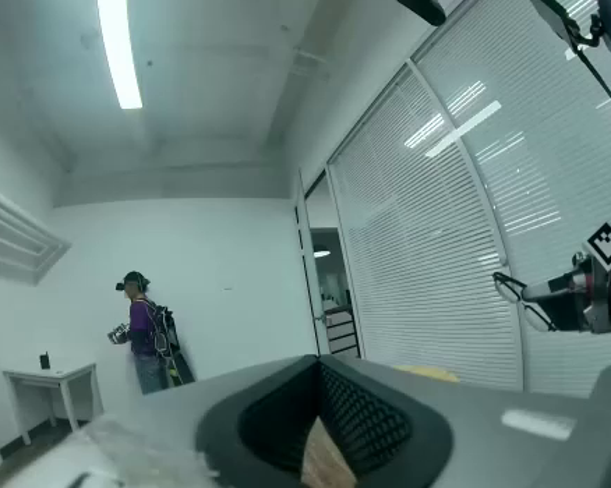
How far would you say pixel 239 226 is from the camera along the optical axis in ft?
7.955

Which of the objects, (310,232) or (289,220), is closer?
(310,232)

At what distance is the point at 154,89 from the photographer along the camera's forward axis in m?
1.644

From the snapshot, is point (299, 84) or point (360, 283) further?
point (299, 84)

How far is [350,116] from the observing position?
1.468 metres

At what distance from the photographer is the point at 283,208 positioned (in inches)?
106.58

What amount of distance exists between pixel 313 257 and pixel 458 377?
127.8 cm

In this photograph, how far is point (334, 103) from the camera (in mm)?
1652

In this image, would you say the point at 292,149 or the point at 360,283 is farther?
the point at 292,149

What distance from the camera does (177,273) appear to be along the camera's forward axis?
203.5 cm

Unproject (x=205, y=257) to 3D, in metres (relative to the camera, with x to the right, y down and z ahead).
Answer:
(-1.098, 0.146, 2.192)

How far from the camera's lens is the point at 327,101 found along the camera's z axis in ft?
5.748

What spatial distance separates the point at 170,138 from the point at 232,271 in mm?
1979

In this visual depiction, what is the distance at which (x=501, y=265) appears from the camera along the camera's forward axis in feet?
2.294

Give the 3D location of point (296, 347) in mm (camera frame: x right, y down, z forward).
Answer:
(-107, 1200, 2274)

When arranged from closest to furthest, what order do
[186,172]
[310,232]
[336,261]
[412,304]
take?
[412,304], [310,232], [186,172], [336,261]

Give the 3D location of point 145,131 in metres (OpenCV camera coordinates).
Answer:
(-1.839, -1.291, 1.918)

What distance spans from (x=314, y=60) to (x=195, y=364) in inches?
131.87

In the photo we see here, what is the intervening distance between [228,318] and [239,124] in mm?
2395

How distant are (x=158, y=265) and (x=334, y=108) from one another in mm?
2331

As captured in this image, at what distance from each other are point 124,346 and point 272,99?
120.27 inches

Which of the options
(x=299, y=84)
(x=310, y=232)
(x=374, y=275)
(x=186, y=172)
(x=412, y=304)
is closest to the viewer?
(x=412, y=304)

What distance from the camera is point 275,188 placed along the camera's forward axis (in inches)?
111.46
